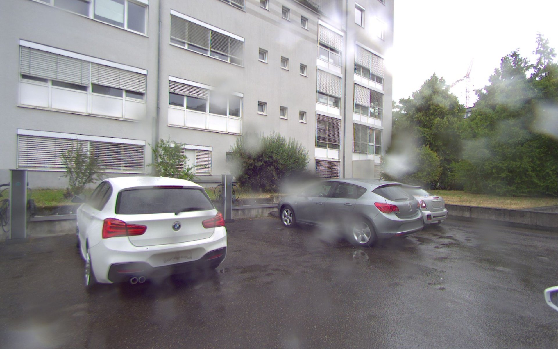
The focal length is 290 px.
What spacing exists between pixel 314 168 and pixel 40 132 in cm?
1485

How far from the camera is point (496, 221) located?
899cm

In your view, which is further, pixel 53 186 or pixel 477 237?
pixel 53 186

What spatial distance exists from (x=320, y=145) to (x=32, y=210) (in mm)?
16858

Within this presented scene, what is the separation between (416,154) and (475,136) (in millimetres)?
3655

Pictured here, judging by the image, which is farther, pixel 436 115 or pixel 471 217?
pixel 436 115

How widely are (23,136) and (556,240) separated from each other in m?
17.0

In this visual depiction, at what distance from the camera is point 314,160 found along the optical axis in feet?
66.3

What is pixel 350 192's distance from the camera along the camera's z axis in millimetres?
6877

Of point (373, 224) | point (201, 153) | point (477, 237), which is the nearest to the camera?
point (373, 224)

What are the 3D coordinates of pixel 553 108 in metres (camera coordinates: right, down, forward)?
(13.18, -3.14, 13.85)

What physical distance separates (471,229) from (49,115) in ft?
50.3

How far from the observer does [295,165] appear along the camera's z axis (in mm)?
12097

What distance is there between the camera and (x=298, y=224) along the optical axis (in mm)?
8607

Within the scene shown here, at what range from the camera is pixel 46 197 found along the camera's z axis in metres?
7.36

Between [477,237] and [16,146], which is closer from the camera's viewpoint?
[477,237]

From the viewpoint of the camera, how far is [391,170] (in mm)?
20624

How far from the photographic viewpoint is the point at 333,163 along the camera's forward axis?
74.2 feet

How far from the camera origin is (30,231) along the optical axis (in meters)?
6.36

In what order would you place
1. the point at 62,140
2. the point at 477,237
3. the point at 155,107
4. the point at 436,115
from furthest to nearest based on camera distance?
the point at 436,115 > the point at 155,107 > the point at 62,140 > the point at 477,237

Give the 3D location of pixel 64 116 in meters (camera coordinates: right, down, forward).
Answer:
(-8.37, -2.24, 11.06)

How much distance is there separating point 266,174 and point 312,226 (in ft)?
14.3

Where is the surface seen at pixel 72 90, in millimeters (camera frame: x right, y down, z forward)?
(-8281, -3268, 11373)
